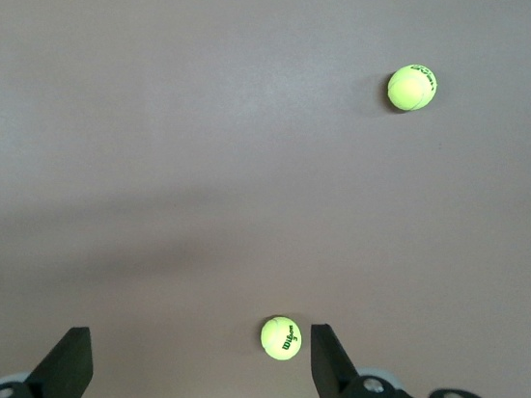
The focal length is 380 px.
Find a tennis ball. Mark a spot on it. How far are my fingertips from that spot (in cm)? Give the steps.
Where the fingertips would meet: pixel (201, 331), depth ≈ 16.4 cm
Tennis ball: pixel (411, 87), depth ≈ 54.1 cm
Forward = object depth - fingertip depth = 54.1 - 16.4 = 37.7 cm
Right of the fingertips ≈ 28.1 cm
Down from the fingertips ≈ -21.8 cm
Total distance = √(forward² + right² + down²) = √(37.7² + 28.1² + (-21.8)²) = 51.8 cm
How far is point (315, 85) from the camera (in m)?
0.59
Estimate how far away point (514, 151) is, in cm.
61.0
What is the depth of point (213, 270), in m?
0.65
